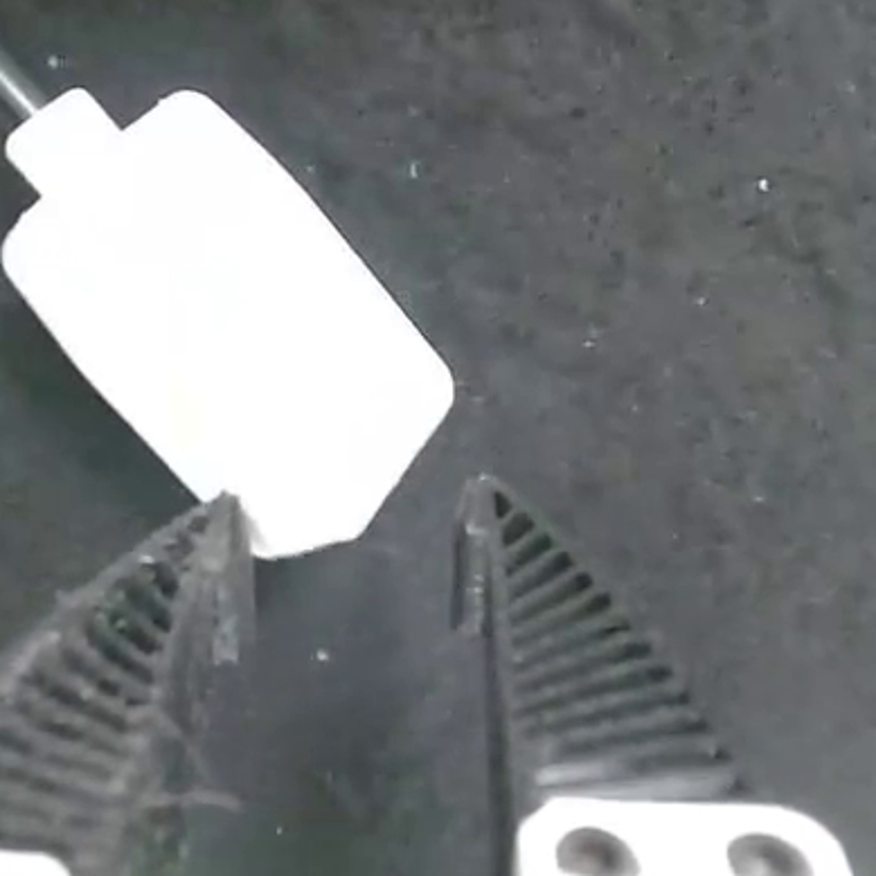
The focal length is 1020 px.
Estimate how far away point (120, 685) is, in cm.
9.6
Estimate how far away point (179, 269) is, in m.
0.120
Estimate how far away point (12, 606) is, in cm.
13.2
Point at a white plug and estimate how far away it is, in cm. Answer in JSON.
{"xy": [197, 284], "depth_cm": 12.0}
